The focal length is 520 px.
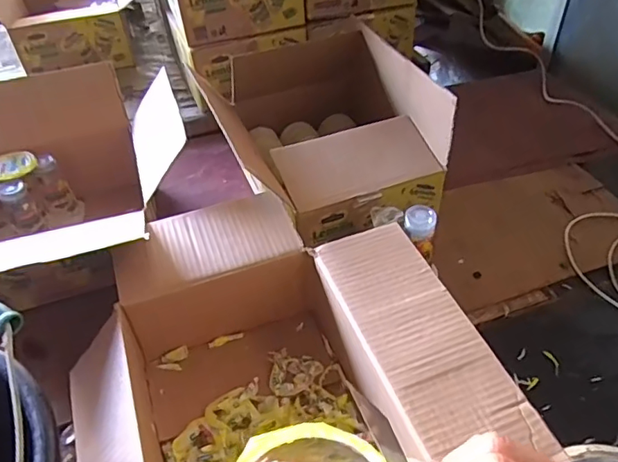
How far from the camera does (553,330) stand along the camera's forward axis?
710 millimetres

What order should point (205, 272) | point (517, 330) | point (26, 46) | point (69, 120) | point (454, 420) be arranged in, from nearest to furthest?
point (454, 420)
point (205, 272)
point (517, 330)
point (69, 120)
point (26, 46)

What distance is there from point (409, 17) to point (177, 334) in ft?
2.667

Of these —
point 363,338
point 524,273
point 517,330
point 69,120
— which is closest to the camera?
point 363,338

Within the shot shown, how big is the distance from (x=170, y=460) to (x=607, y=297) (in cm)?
63.7

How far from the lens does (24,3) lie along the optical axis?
125.6 centimetres

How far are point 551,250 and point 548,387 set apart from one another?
0.812 feet

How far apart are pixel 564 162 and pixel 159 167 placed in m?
0.741

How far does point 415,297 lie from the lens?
587mm

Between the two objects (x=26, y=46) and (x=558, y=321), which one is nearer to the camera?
(x=558, y=321)

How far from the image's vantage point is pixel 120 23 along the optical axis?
1166mm

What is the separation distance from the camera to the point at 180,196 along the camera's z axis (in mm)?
939

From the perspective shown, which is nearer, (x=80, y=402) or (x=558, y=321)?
(x=80, y=402)

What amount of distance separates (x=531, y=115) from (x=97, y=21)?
37.75 inches

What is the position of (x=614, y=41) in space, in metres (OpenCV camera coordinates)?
(0.683, -0.424, 1.154)

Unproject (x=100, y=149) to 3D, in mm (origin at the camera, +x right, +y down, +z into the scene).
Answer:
(-367, -144, 907)

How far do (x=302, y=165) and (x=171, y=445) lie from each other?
0.395 metres

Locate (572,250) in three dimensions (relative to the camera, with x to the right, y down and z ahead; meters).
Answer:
(0.415, 0.031, 0.813)

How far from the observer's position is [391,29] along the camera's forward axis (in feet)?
3.576

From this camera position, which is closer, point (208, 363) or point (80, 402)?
point (80, 402)

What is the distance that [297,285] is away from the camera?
26.48 inches

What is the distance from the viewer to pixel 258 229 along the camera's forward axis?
66.7cm

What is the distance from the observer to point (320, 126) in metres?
0.963
